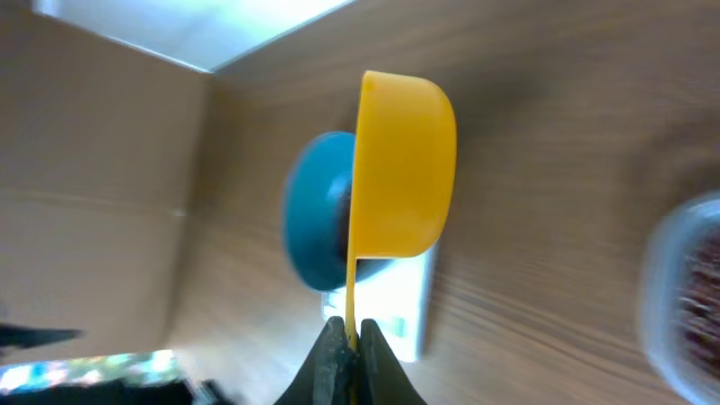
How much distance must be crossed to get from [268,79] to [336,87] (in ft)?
0.865

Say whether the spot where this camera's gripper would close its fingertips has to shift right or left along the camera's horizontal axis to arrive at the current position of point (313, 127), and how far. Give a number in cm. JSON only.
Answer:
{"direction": "left", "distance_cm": 7.4}

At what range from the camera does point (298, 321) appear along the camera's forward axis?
0.572 meters

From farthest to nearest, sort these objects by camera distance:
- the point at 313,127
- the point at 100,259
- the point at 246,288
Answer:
1. the point at 100,259
2. the point at 246,288
3. the point at 313,127

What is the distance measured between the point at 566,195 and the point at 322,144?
0.247 meters

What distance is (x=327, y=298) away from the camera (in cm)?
52.6

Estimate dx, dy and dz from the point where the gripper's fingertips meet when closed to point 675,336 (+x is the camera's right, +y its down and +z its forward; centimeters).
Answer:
(17.3, 3.9, 10.2)

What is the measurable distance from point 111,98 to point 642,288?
44.07 inches

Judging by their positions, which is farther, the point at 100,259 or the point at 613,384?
the point at 100,259

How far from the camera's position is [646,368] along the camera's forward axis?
0.255 metres

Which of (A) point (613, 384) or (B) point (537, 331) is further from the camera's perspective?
(B) point (537, 331)

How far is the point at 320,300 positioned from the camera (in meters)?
0.541

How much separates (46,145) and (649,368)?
115.2 cm

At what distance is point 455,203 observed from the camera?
0.392 meters

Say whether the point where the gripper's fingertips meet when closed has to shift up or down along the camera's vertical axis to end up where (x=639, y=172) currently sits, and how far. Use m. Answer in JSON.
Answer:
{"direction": "up", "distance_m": 0.057}

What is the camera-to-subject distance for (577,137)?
0.310 meters

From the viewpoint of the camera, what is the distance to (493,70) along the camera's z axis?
0.382m

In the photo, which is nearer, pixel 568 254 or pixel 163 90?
pixel 568 254

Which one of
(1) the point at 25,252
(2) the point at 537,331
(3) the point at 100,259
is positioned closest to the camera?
(2) the point at 537,331

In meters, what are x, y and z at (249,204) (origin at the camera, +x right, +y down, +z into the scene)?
(-0.226, 0.005, 0.767)

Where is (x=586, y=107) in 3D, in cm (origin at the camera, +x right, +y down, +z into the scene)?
(19.6, -8.0, 30.9)

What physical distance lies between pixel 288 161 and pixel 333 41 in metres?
0.223

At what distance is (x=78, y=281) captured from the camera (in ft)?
3.026

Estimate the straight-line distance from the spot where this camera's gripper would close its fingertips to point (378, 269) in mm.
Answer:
327

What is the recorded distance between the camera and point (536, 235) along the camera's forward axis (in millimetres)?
324

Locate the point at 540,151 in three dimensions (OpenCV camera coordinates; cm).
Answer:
(16.8, -4.6, 33.2)

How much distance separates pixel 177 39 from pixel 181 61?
0.142 metres
